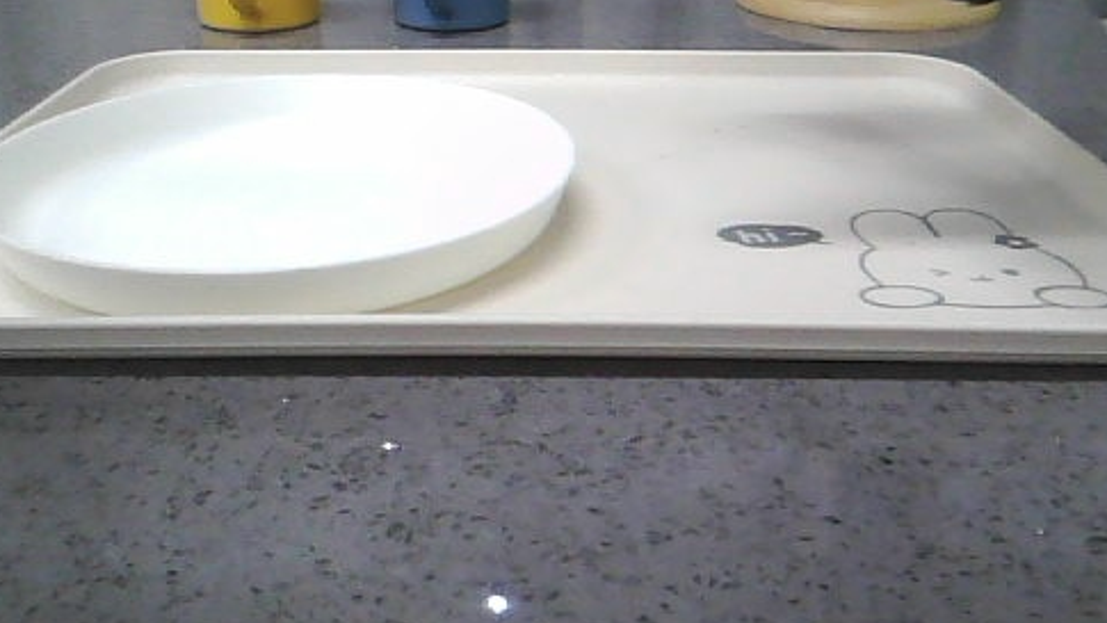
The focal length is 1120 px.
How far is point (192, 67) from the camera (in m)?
0.507
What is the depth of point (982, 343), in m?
0.266
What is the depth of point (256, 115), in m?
0.430
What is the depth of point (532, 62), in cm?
50.7
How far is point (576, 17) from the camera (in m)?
0.843
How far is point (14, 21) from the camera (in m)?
0.853
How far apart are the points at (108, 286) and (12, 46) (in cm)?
65.1
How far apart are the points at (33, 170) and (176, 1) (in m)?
0.453
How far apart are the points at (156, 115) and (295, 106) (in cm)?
5.2
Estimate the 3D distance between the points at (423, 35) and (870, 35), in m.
0.245
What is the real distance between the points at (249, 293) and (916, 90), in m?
0.338
